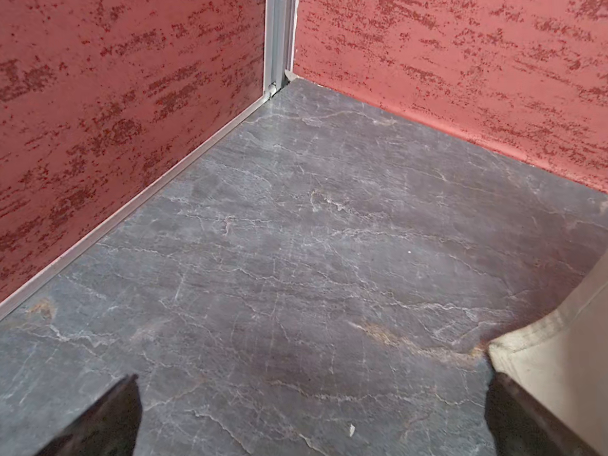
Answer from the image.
What is the true 3D distance from the point at (368, 358) to the point at (589, 89)? Use cm.
Answer:
Roughly 38.2 centimetres.
What distance is the point at (261, 122) from the camera at? Use cm.
Answer:
Roughly 42.0 centimetres.
So is the point at (469, 454) further from the camera than 40 centimetres, would you say? (Y/N)
Answer:
N.
Given the point at (18, 177) and the point at (227, 430), return the one closer to the camera.
Answer:
The point at (227, 430).
Which is nearer to the camera, would you say: the point at (368, 358) or the point at (589, 89)?
Answer:
The point at (368, 358).
Give the depth of the point at (452, 423) relative to the camera. Use cm.
Answer:
Roughly 23.3 centimetres.
I'm wondering how far the point at (261, 122) is from the point at (452, 423). Use cm.
Answer:
Roughly 33.9 centimetres.
